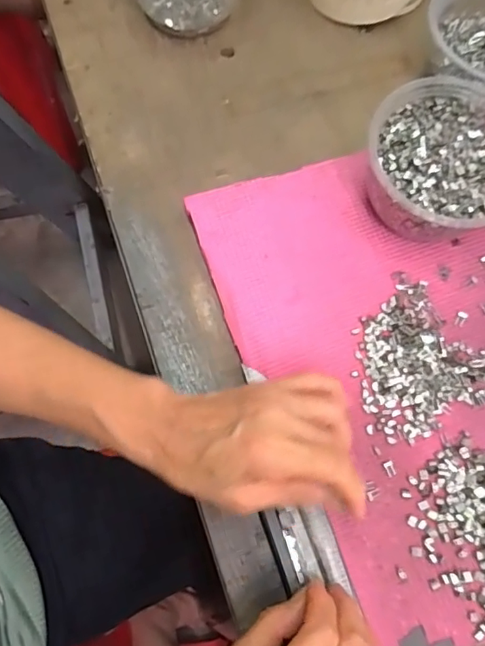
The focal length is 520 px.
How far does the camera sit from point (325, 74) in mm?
481

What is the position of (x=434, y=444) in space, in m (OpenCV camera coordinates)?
(0.132, 0.085, 0.364)

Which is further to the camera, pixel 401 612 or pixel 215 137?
pixel 215 137

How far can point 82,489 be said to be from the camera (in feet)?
1.75

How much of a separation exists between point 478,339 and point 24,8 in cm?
76.1

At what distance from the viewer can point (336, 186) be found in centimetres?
43.0

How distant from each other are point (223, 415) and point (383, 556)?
0.484 feet

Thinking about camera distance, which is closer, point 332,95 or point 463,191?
point 463,191

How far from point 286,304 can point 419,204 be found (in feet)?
0.37

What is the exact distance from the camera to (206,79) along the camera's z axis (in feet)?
1.53

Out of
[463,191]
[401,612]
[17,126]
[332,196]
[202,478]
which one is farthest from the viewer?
[17,126]

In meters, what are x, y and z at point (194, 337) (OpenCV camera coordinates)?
(-0.036, 0.012, 0.391)

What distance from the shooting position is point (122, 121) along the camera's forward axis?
0.44 meters

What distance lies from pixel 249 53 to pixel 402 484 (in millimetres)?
383

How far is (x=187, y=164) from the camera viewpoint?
0.44m

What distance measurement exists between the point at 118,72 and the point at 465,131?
282 millimetres

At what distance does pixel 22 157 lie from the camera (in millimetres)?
838

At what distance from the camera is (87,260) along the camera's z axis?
1000mm

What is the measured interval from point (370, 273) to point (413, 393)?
0.10 m

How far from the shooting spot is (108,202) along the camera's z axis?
420mm

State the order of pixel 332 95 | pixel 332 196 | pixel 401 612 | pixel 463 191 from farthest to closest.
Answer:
pixel 332 95, pixel 332 196, pixel 463 191, pixel 401 612

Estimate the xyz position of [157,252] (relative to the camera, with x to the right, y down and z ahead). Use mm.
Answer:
(-67, -53, 410)
